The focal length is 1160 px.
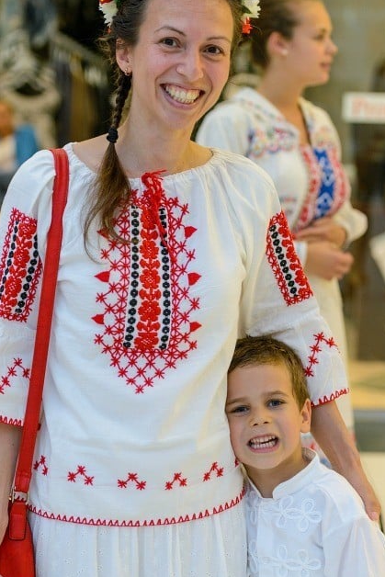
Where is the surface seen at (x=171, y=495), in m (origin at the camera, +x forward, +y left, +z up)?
(1.60, 0.03, -0.29)

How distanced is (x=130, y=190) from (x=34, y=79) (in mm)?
6635

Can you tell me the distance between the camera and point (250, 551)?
172 cm

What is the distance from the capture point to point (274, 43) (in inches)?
107

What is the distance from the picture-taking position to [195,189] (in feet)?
5.42

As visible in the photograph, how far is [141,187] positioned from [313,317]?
0.36 m

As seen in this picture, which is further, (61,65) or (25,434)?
(61,65)

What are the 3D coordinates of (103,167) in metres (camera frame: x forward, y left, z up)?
(1.62, 0.12, 0.17)

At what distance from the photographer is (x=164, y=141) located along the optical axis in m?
1.64

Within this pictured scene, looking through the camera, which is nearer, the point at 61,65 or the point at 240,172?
the point at 240,172

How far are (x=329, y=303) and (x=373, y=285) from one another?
2725mm

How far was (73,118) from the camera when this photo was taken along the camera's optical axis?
24.3ft

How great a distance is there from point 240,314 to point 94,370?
0.99 feet

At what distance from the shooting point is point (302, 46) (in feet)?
8.91

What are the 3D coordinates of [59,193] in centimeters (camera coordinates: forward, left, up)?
(160, 18, 13)

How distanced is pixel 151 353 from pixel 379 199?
12.6ft

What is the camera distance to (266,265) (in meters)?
1.73

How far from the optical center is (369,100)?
5169 millimetres

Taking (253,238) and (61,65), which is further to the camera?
(61,65)

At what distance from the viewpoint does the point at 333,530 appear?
1.67 meters

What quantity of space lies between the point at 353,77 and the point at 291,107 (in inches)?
98.8
